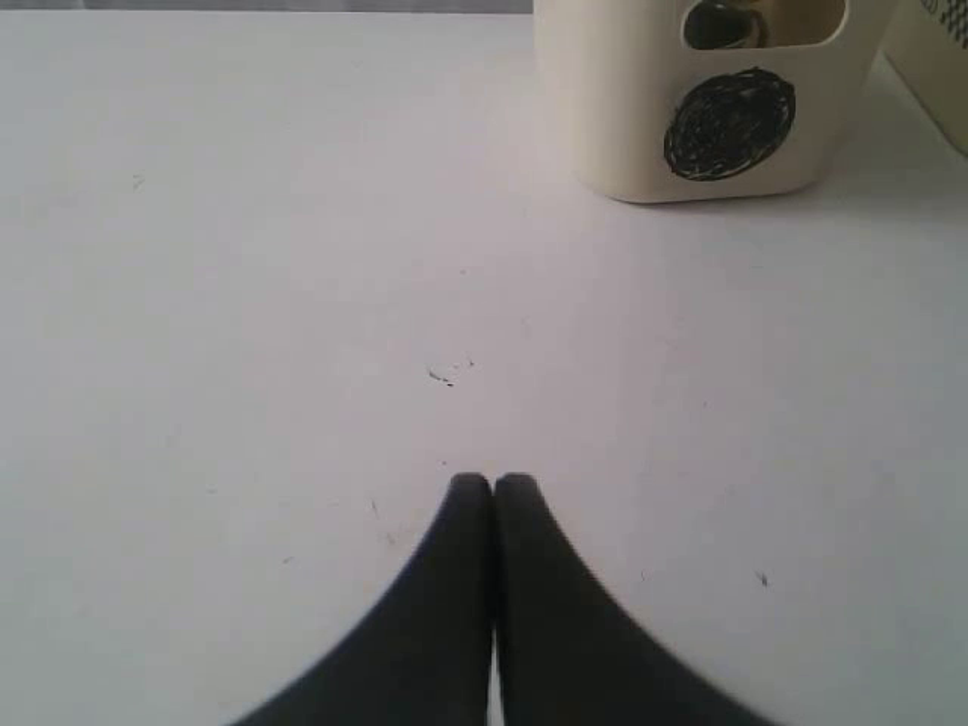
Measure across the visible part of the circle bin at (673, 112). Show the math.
Physical size ≈ 17.2 cm
Opposite edges: (549, 101), (856, 101)
Size in the image = 856 - 549 = 307 px
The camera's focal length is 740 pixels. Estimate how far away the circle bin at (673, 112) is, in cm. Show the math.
Distance = focal length × physical size / size in the image = 740 × 17.2 / 307 = 41.5 cm
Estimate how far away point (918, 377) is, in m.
0.34
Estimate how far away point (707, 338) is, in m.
0.35
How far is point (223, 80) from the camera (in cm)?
56.7
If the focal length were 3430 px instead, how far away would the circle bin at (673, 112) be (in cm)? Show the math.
Distance = focal length × physical size / size in the image = 3430 × 17.2 / 307 = 192.2 cm
